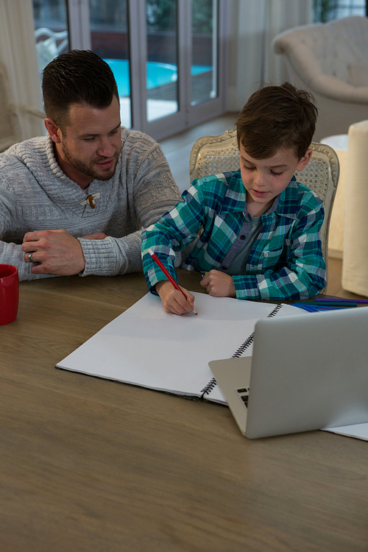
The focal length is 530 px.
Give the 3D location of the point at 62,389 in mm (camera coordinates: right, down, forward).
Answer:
(-169, 158, 734)

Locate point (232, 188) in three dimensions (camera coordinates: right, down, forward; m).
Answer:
(0.11, -0.19, 1.16)

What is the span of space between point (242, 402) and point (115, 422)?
0.17 m

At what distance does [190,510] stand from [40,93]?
10.5ft

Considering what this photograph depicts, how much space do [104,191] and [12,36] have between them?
2.22 metres

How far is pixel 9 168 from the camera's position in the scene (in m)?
1.23

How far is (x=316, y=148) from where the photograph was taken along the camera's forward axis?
1.29 meters

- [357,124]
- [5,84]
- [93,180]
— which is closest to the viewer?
[93,180]

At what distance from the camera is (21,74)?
3131 millimetres

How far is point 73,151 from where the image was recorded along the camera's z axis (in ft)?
4.03

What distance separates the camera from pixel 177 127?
518 cm

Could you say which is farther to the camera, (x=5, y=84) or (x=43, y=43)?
(x=43, y=43)

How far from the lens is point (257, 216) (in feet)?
3.85

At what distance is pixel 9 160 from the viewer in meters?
1.24

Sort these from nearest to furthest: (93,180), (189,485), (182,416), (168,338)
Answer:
(189,485) → (182,416) → (168,338) → (93,180)

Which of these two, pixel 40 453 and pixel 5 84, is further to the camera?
pixel 5 84

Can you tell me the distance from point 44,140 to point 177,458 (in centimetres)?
94

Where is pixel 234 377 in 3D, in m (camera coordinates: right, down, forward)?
(0.07, 0.14, 0.74)

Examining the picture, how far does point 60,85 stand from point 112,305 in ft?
1.79

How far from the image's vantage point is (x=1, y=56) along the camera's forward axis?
3.01m

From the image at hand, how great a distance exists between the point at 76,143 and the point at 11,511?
873mm

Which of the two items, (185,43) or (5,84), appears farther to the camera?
(185,43)

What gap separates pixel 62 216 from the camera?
129 cm
